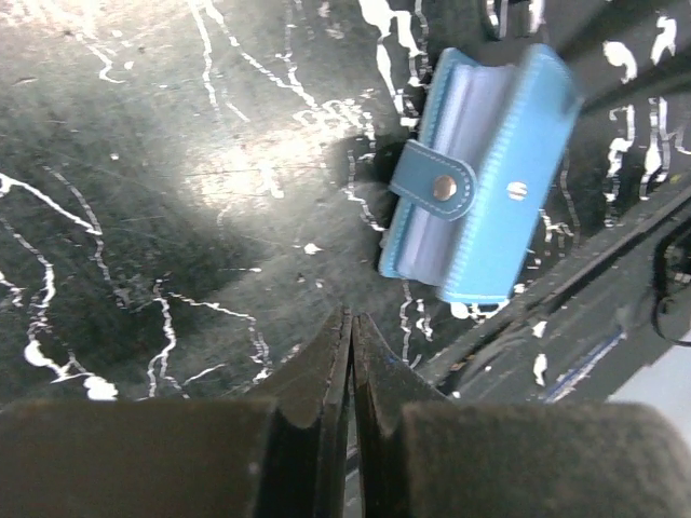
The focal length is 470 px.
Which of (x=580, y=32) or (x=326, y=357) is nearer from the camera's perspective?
(x=326, y=357)

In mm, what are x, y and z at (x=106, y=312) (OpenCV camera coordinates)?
(-86, 19, 168)

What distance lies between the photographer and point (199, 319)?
7.32 inches

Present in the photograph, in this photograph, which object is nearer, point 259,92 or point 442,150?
point 259,92

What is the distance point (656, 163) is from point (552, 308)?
0.12 metres

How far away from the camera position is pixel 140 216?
165 mm

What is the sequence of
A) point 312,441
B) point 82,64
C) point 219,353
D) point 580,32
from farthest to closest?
point 580,32
point 219,353
point 82,64
point 312,441

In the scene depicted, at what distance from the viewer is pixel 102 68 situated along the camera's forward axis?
147mm

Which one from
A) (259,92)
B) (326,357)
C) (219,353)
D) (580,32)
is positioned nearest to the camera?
(326,357)

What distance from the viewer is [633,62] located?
0.879ft

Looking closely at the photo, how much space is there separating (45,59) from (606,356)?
14.95 inches

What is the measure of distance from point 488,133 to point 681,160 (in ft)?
0.77

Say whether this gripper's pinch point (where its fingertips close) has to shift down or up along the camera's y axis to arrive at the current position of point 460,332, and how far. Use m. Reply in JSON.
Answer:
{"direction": "down", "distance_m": 0.023}

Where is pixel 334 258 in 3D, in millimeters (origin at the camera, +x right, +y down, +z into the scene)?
(-5, 0, 208)

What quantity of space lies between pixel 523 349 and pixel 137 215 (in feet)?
0.81

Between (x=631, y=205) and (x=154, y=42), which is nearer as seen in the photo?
(x=154, y=42)

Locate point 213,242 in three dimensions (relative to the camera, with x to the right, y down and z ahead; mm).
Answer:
(-50, -6, 180)

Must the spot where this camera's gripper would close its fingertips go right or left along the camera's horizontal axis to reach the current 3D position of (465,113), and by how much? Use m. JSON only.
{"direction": "right", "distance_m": 0.048}

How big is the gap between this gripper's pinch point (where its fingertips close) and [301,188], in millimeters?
66

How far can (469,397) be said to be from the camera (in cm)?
28.9

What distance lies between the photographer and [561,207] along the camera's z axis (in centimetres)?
27.4

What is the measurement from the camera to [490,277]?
8.17 inches

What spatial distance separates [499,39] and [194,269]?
17.1 cm

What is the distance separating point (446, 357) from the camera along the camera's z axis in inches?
10.43

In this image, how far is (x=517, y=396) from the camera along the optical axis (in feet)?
1.03

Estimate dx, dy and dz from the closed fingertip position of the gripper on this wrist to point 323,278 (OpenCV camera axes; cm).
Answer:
(-1.1, -1.0, 5.9)

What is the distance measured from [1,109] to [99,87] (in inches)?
1.08
